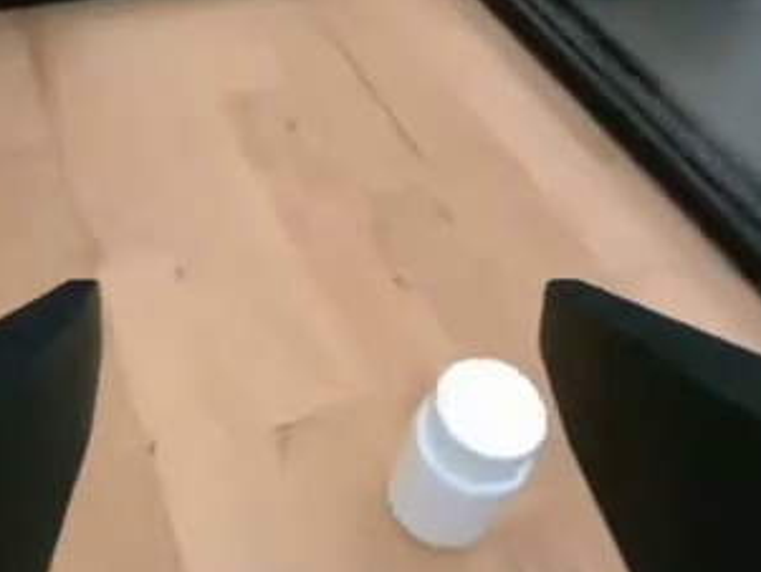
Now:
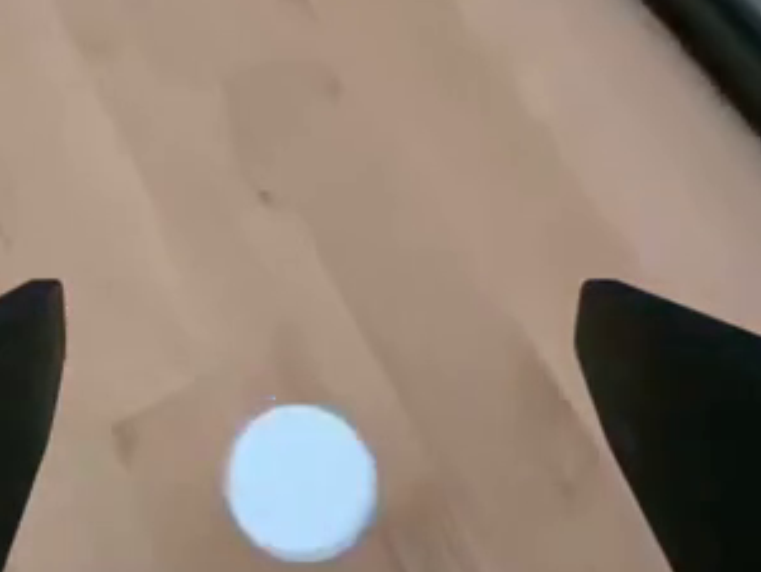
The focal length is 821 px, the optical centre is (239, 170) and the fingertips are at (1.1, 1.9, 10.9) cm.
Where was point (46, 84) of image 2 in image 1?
[223, 179]
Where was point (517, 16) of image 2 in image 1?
[582, 197]
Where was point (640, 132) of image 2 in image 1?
[680, 286]
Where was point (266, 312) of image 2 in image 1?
[400, 360]
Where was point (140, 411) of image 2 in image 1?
[297, 417]
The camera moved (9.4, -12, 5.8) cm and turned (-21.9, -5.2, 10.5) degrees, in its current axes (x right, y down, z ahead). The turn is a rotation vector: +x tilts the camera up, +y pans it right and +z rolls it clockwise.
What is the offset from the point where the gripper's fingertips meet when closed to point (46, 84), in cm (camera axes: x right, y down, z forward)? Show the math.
In image 1: (223, 179)
Lens distortion: small
Corrected for the turn = (223, 179) rotated by (21.9, 5.2, -10.5) degrees = (271, -152)
Parallax in y = -152 - 84 = -236 px
Pixels from centre = -152 - 170 = -322 px
Depth = (focal length * move down - pixels from centre * move ahead) / parallax = (821 * (-12) - (-322) * 5.8) / (-236) = (-9852 - (-1867.6)) / (-236) = -7984.4 / (-236) = 33.8 cm
Right of the camera = (x - centre x) * depth / focal length = (46 - 239) * 33.8 / 821 = -7.9 cm
Down from the camera = (y - centre y) * depth / focal length = (84 - 170) * 33.8 / 821 = -3.5 cm
From the fingertips = (right, down, depth) - fingertips = (-7.9, -3.5, 33.8) - (1.1, 1.9, 10.9) = (-9.0, -5.4, 22.9) cm
Between the fingers? no
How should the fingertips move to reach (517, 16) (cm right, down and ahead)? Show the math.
In image 1: (582, 197)
Lens distortion: small
Corrected for the turn = (582, 197) rotated by (21.9, 5.2, -10.5) degrees = (674, -216)
Parallax in y = -216 - 16 = -232 px
Pixels from centre = -216 - 170 = -386 px
Depth = (focal length * move down - pixels from centre * move ahead) / parallax = (821 * (-12) - (-386) * 5.8) / (-232) = (-9852 - (-2238.8)) / (-232) = -7613.2 / (-232) = 32.8 cm
Right of the camera = (x - centre x) * depth / focal length = (517 - 239) * 32.8 / 821 = 11.1 cm
Down from the camera = (y - centre y) * depth / focal length = (16 - 170) * 32.8 / 821 = -6.2 cm
From the fingertips = (right, down, depth) - fingertips = (11.1, -6.2, 32.8) - (1.1, 1.9, 10.9) = (10.0, -8.1, 21.9) cm
Between the fingers? no
